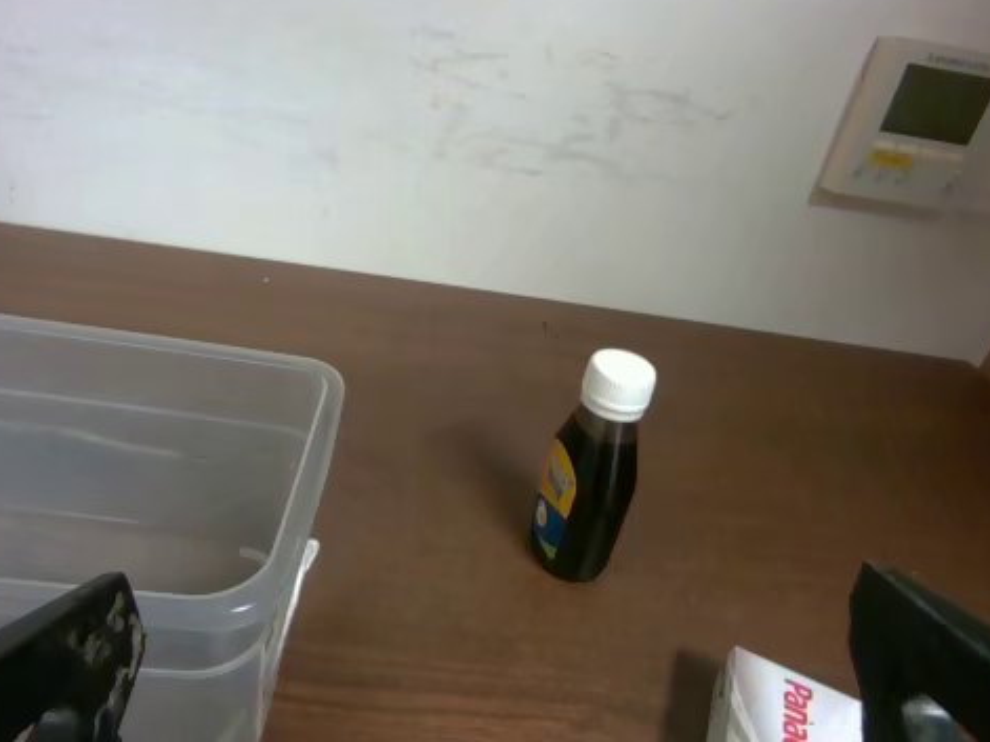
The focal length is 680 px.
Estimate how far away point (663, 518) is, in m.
0.394
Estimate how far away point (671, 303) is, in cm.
66.5
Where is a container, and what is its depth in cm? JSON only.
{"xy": [38, 455], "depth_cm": 29.6}
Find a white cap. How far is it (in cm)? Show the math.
Location: (623, 375)
Endpoints: (584, 374), (650, 396)
Apparent span = sqrt((650 - 584)**2 + (396 - 374)**2) = 70 px
True span ~ 2.9 cm
Distance = focal length * true span / apparent span = 680 * 2.9 / 70 = 28.2 cm
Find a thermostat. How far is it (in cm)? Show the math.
Location: (930, 139)
Endpoints: (939, 206), (965, 51)
Apparent span = sqrt((965 - 939)**2 + (206 - 51)**2) = 157 px
True span ~ 13.2 cm
Distance = focal length * true span / apparent span = 680 * 13.2 / 157 = 57.2 cm
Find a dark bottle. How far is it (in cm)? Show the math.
Location: (585, 499)
Endpoints: (551, 450), (634, 478)
Apparent span = sqrt((634 - 551)**2 + (478 - 450)**2) = 88 px
True span ~ 4.0 cm
Distance = focal length * true span / apparent span = 680 * 4.0 / 88 = 30.9 cm
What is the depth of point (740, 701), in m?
0.260
